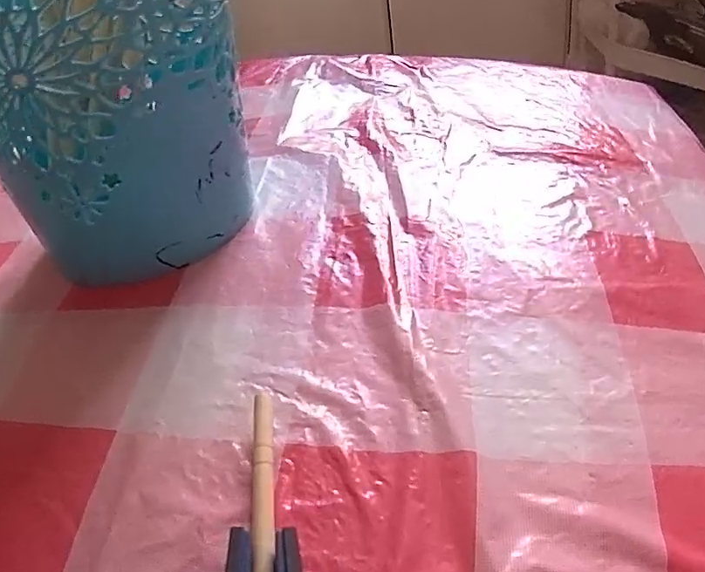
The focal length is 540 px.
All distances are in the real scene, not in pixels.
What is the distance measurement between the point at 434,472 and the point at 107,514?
0.095 metres

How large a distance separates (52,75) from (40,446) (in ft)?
0.406

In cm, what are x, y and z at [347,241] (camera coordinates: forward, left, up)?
(22.0, 0.2, 1.8)

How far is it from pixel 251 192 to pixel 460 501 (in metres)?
0.164

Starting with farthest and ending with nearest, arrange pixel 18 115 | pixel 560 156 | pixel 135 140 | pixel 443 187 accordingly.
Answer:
pixel 560 156, pixel 443 187, pixel 135 140, pixel 18 115

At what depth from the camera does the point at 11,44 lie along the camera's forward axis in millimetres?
130

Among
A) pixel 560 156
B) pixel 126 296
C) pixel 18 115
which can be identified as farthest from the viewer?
pixel 560 156

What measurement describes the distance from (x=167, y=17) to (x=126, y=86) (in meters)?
0.027

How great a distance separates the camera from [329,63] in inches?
15.24

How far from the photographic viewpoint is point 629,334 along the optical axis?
0.176 m

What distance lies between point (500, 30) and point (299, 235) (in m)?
1.015

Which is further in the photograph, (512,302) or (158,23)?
(512,302)

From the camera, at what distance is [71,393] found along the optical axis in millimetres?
168

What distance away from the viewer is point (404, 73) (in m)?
0.364

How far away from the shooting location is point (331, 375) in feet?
0.551

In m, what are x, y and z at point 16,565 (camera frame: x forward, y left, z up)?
(0.117, 0.098, -0.078)

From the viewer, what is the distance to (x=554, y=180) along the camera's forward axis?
25.2 centimetres

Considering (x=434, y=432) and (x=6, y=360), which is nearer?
(x=434, y=432)

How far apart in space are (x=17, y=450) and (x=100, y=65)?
0.132 metres

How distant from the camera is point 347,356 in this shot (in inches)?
6.83

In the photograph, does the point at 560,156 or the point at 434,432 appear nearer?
the point at 434,432

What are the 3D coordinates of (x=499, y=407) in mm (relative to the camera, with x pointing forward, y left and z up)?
(155, -45, -35)

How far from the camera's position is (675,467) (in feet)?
0.440
